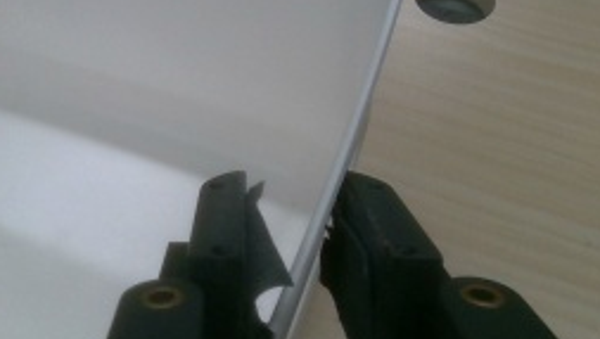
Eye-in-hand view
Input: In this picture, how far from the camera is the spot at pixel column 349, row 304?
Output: Around 86 millimeters.
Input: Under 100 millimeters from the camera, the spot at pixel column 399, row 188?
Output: nope
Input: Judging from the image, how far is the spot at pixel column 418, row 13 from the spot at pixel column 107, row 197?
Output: My estimate is 219 millimeters.
